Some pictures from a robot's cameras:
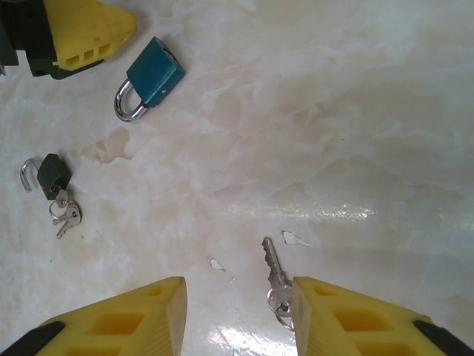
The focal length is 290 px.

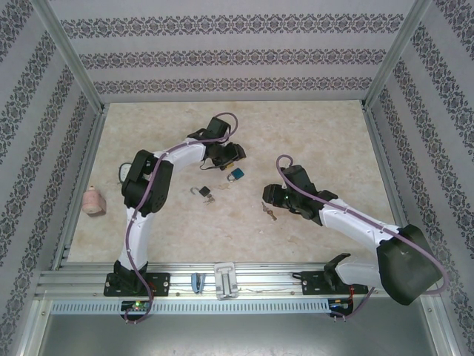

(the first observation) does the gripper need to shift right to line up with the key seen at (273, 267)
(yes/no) Yes
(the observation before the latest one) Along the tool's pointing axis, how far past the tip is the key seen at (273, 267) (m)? That'd be 0.057m.
